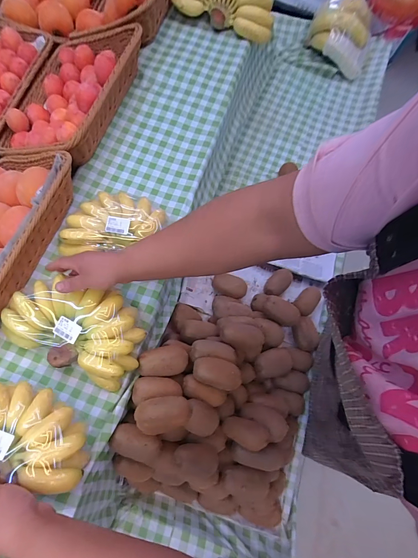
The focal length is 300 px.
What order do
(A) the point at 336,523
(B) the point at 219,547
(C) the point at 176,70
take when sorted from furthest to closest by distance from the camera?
(A) the point at 336,523 → (C) the point at 176,70 → (B) the point at 219,547

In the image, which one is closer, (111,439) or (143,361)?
(111,439)

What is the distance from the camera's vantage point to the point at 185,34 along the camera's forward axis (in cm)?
78.0

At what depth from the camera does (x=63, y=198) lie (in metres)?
0.516

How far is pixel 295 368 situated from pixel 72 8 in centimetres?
94.5

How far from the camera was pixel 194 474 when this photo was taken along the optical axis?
43.3cm

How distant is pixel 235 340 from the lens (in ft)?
1.809

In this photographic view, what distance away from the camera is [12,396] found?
34.0 cm

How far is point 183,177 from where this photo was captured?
63.4 centimetres

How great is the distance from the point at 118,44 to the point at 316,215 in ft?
2.071

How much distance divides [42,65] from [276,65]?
617 mm

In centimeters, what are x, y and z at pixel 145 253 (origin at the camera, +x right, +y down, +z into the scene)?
(-8.9, -2.7, 40.1)

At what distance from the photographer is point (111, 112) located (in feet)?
2.088

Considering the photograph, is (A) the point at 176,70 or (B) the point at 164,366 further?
(A) the point at 176,70

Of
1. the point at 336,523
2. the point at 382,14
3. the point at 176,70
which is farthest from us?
the point at 382,14

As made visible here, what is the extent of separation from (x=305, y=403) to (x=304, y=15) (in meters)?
1.096

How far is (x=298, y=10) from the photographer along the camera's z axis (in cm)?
107.4

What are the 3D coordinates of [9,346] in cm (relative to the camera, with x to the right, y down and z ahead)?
(-32.6, 11.3, 43.0)

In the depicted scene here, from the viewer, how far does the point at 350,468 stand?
0.481 m

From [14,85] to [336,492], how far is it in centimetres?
149.2

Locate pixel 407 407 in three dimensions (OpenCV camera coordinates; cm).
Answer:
(14.0, 9.8, 22.9)

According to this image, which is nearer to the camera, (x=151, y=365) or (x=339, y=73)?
(x=151, y=365)

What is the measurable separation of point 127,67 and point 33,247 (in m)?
0.394
